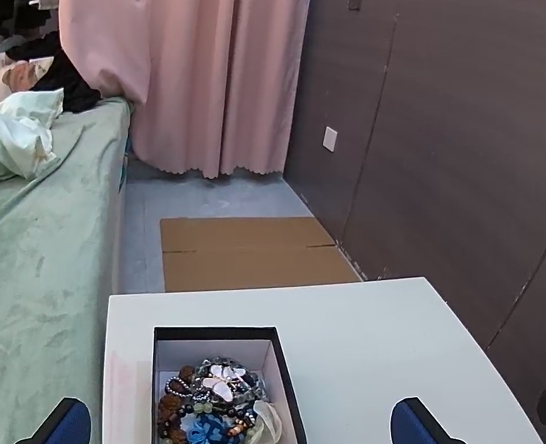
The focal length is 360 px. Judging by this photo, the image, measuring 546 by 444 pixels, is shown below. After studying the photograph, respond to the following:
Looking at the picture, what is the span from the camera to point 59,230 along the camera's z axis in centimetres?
47.5

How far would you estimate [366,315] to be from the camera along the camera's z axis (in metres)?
0.410

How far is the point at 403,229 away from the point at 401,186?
0.426 feet

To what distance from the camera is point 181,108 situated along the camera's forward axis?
1.513 metres

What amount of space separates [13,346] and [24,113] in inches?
34.15

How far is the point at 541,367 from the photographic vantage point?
1.804ft

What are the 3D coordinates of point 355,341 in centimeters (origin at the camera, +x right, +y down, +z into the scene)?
(9.2, 12.7, 37.0)

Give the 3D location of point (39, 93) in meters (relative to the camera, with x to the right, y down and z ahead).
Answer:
(-0.688, -0.435, 0.891)

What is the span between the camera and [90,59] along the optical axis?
3.796 feet

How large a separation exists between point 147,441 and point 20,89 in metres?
1.655

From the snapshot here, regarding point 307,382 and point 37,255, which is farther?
point 37,255

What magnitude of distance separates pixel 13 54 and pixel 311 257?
70.79 inches

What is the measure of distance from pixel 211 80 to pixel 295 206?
0.682 m

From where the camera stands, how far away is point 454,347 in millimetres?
381

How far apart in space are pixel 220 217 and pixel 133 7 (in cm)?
98.0

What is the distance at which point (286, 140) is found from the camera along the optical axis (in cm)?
175.6

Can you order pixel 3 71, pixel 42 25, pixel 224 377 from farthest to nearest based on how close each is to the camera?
pixel 42 25, pixel 3 71, pixel 224 377

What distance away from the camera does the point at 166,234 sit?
1.306 meters

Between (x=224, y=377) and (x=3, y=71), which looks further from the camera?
(x=3, y=71)

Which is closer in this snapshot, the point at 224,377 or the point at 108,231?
the point at 224,377

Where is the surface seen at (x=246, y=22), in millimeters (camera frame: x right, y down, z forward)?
(-88, -873, 1388)

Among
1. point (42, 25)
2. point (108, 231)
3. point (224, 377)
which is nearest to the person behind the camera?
point (224, 377)

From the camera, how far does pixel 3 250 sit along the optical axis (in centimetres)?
40.7
